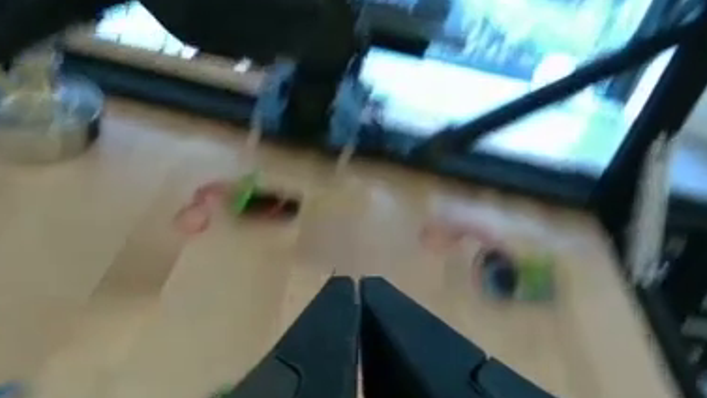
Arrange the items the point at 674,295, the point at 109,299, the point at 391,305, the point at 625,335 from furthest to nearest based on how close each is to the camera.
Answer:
the point at 674,295, the point at 625,335, the point at 109,299, the point at 391,305

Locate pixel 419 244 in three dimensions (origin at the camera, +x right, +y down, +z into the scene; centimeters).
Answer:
(6.2, 4.5, 60.6)

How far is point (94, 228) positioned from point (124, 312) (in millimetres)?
104

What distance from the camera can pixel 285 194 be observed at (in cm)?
60.8

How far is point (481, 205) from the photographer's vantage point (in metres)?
0.698

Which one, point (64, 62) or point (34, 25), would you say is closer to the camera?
point (34, 25)

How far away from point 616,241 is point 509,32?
10.127ft

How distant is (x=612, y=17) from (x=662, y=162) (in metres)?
3.191

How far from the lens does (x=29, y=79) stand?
21.94 inches

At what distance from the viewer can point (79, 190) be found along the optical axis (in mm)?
539

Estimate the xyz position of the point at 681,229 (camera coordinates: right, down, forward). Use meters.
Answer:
(0.370, 0.035, 0.736)

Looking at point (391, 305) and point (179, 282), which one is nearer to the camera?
point (391, 305)

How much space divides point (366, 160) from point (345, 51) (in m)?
0.129

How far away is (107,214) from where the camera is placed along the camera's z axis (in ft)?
1.712

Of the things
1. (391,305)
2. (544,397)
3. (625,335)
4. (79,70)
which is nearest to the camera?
(544,397)

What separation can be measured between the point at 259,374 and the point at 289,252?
479 millimetres

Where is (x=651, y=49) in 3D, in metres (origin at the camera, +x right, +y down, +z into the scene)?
(0.290, -0.147, 0.632)

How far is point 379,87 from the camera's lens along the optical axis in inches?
31.00

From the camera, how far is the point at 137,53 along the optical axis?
0.780 metres

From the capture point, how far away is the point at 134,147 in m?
0.620

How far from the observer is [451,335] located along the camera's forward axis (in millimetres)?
81

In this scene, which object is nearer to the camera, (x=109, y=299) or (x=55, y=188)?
(x=109, y=299)

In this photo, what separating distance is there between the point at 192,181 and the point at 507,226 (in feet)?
1.105
